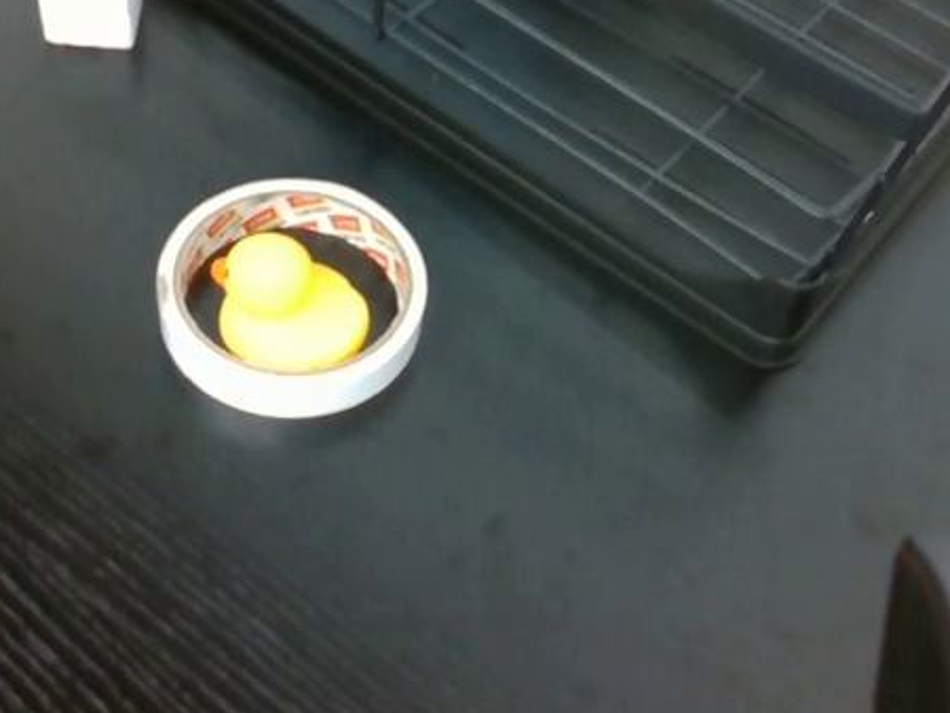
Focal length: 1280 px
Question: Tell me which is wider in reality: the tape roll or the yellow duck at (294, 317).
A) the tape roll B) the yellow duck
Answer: A

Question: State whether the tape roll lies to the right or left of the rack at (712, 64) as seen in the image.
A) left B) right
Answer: A

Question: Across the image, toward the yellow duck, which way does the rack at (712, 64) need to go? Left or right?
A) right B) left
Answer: B

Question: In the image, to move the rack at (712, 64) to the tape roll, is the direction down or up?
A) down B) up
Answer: A

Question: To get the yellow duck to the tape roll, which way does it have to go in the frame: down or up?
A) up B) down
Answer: A

